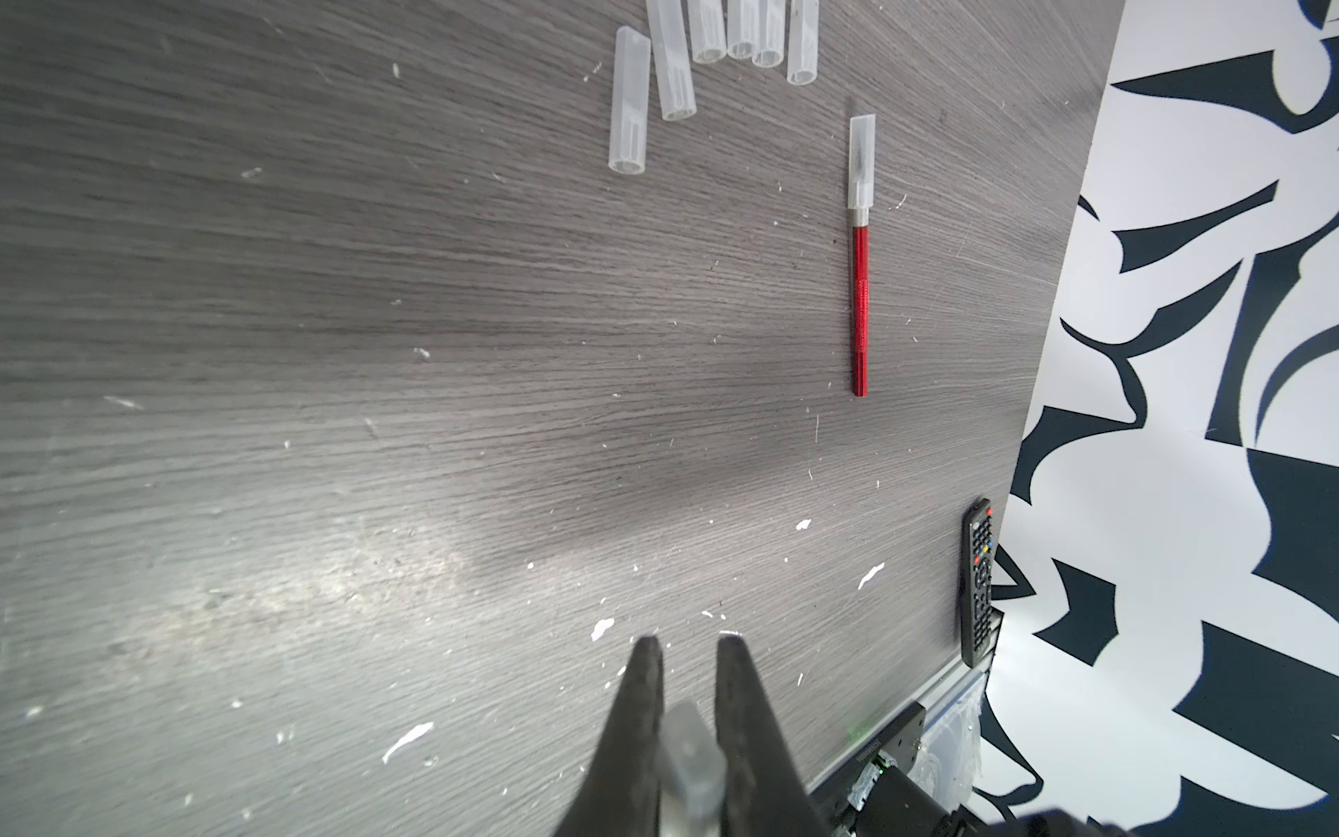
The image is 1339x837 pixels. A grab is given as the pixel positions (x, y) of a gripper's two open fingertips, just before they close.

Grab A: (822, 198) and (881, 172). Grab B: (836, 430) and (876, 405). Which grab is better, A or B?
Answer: A

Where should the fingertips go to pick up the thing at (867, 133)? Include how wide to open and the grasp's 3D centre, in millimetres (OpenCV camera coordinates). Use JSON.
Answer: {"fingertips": [[828, 203], [878, 201]], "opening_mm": 45, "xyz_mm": [90, -99, 247]}

